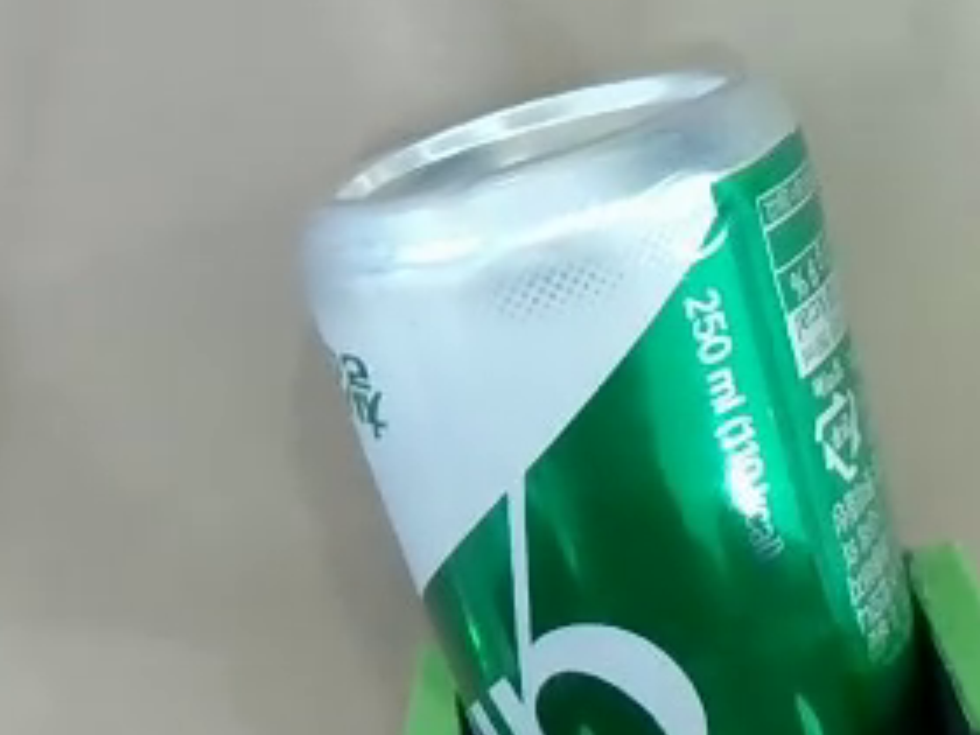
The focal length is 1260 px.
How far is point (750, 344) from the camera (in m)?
0.101
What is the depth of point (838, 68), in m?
0.144
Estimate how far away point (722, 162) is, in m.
0.098
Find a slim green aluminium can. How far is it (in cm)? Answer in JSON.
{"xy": [575, 295], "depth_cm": 9.7}
